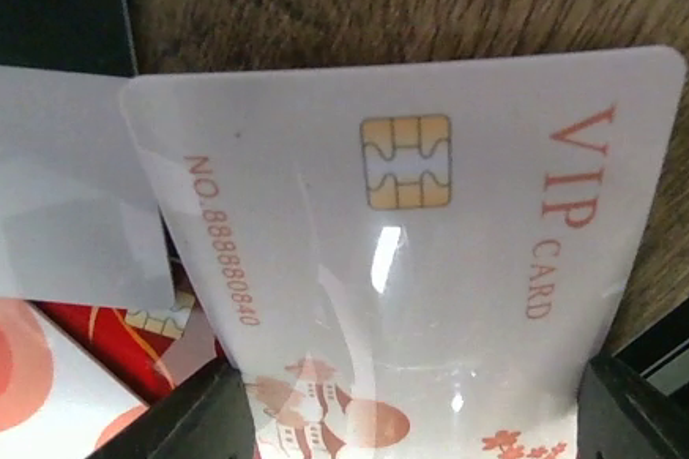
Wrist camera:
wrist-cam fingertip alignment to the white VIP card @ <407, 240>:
0.1 cm left and 3.5 cm up.
